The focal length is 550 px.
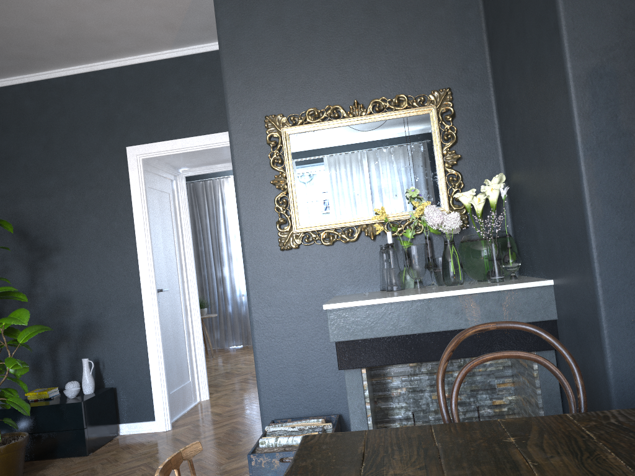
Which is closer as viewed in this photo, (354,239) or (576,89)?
(576,89)

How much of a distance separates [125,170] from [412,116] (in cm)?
252

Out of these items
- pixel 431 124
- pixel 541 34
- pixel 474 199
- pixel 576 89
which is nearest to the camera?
pixel 576 89

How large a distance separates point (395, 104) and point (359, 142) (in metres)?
0.28

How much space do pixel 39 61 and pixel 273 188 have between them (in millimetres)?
2522

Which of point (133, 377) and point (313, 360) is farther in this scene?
point (133, 377)

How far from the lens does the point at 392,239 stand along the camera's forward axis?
304cm

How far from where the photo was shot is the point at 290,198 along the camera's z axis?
308cm

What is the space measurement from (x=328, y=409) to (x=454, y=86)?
75.3 inches

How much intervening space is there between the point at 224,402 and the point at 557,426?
4.21 m

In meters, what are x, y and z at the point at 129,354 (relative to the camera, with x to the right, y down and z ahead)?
(-1.51, 0.86, 4.41)

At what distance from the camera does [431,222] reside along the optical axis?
263 cm

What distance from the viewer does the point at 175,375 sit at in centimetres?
477

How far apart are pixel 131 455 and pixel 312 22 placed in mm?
3066

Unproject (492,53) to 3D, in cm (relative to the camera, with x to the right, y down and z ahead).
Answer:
(93, -103, 294)

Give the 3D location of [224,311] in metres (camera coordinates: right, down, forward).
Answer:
(-1.53, 1.06, 9.04)

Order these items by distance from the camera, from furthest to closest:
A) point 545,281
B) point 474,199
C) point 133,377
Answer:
point 133,377
point 474,199
point 545,281

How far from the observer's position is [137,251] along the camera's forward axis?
4.38m

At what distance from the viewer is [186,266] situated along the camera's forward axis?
530cm

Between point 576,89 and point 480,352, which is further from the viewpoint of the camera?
point 480,352

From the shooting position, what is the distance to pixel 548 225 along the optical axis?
2.31 meters

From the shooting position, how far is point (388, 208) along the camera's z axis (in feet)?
9.92

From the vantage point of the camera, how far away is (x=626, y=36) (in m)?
1.87
